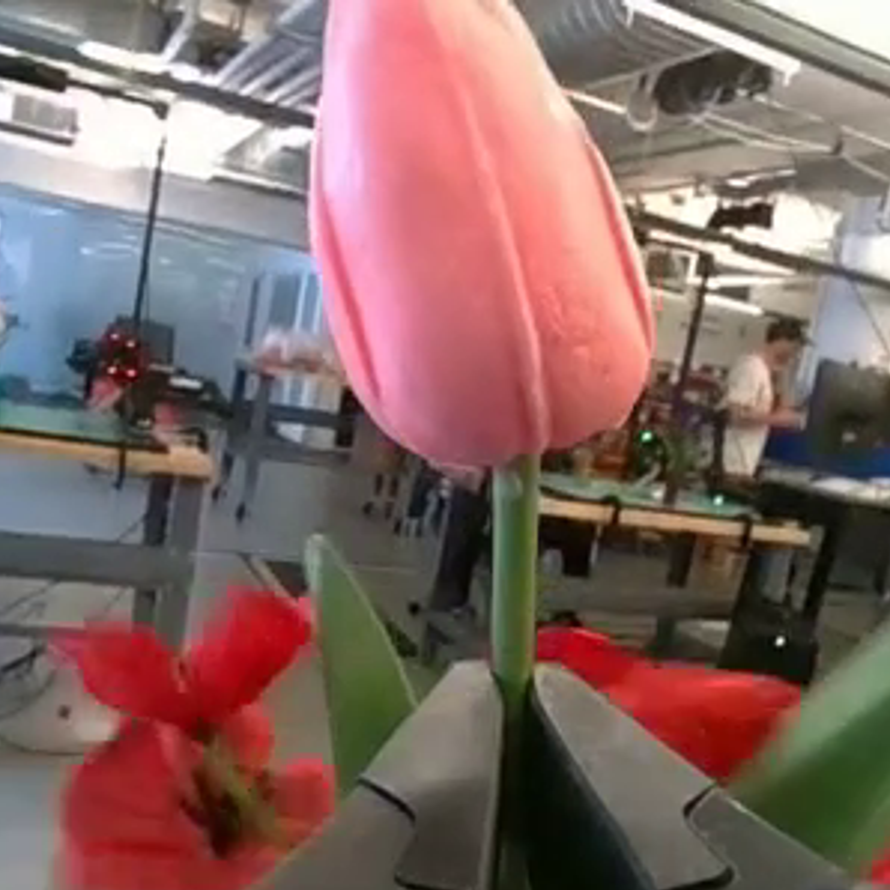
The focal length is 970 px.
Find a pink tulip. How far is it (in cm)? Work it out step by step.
Position in the image: (482, 267)
Opposite edges: (314, 254), (612, 190)
Size in pixels = sqrt((612 - 314)**2 + (254 - 190)**2) = 305 px
Actual size ~ 2.9 cm
Distance = focal length * actual size / size in pixels = 970 * 2.9 / 305 = 9.2 cm
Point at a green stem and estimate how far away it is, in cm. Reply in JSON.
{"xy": [515, 482], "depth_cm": 9.5}
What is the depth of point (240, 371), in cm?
515.4
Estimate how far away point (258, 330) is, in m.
5.150
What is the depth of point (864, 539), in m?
4.485
